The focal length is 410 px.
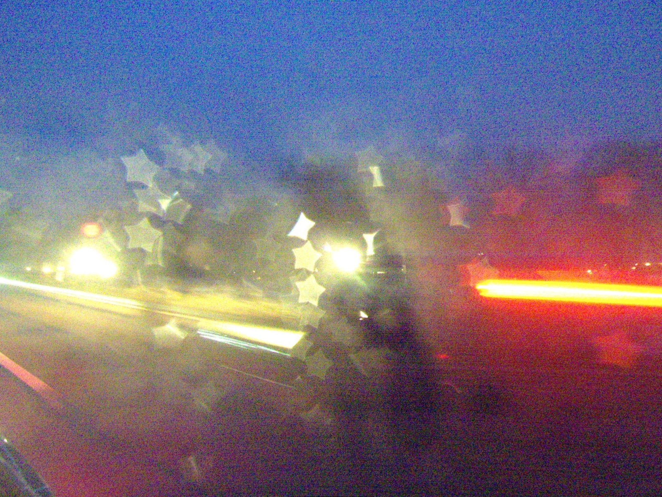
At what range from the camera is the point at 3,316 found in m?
10.8

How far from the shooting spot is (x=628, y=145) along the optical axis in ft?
145

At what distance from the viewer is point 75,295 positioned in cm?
1534

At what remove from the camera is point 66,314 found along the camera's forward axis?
10.7 metres

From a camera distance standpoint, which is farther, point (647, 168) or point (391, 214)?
point (391, 214)

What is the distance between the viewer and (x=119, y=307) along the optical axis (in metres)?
11.7

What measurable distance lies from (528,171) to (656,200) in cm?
1603

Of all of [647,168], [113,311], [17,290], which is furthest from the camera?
[647,168]

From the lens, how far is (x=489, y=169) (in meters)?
57.0

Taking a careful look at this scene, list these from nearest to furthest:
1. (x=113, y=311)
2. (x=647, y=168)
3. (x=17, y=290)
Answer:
(x=113, y=311), (x=17, y=290), (x=647, y=168)

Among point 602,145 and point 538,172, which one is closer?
point 538,172

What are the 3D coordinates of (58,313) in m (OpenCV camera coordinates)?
(-7.15, 1.65, 10.91)

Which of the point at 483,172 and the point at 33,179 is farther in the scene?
the point at 483,172

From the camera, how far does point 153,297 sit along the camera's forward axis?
12.0m

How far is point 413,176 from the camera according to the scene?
6231 centimetres

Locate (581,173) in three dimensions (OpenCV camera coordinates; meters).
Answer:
(33.70, -9.83, 55.22)

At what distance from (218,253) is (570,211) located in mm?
58296

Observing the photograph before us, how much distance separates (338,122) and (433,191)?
6707 cm

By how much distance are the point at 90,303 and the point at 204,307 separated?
4950 millimetres

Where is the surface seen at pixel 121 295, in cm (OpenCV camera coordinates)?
(-660, 145, 1309)

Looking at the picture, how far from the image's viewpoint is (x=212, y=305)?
9.91 metres

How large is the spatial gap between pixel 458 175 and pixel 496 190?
7221 millimetres

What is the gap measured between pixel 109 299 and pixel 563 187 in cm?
5629
